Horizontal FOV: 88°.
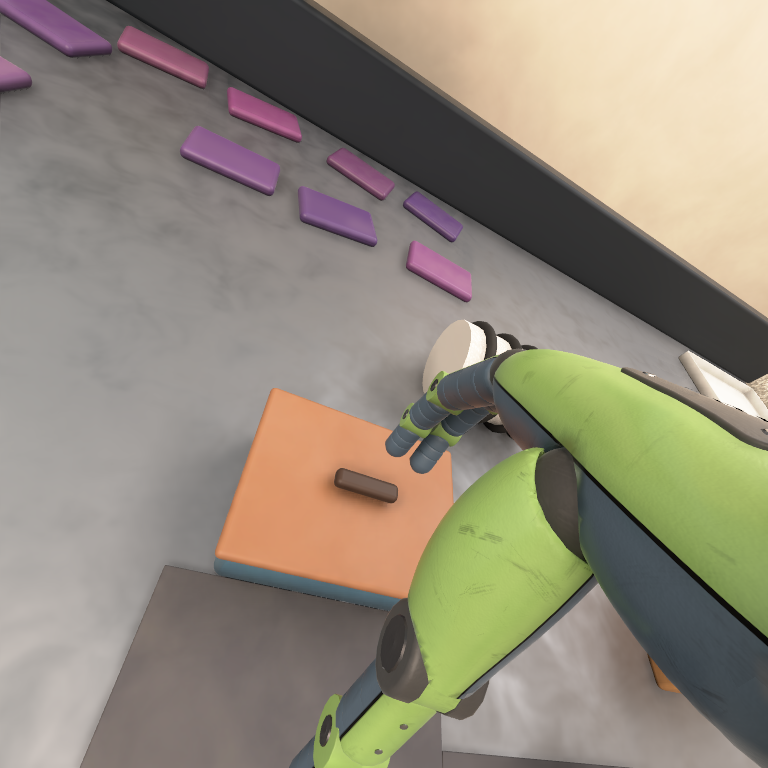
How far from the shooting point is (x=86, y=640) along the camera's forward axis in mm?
231

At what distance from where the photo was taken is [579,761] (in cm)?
32.6

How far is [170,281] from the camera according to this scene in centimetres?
41.3

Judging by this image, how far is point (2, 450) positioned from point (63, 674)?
0.146 meters

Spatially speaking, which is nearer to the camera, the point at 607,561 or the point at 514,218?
the point at 607,561

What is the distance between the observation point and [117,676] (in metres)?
0.228

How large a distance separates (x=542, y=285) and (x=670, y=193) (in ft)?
3.402

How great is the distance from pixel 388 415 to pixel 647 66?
4.991 feet

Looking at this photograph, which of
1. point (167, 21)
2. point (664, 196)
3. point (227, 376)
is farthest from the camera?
point (664, 196)

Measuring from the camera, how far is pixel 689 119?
1323 mm

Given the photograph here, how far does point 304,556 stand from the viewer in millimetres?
250

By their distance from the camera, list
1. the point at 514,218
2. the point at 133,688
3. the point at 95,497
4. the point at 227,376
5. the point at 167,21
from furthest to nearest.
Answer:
the point at 514,218, the point at 167,21, the point at 227,376, the point at 95,497, the point at 133,688

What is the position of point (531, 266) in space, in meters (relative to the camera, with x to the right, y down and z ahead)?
(0.359, -0.286, 0.964)

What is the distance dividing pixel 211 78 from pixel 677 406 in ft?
3.111

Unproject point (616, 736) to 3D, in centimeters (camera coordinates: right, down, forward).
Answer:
(20.8, 31.5, 35.4)

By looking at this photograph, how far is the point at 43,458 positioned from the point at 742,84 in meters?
1.947

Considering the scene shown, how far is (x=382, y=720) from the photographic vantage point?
0.318ft

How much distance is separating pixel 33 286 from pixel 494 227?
35.19 inches

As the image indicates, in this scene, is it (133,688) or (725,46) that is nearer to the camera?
(133,688)

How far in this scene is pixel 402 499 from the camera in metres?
0.310

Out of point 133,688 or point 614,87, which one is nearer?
point 133,688

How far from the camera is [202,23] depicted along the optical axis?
0.720m

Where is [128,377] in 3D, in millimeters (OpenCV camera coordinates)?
(-215, -5, 333)
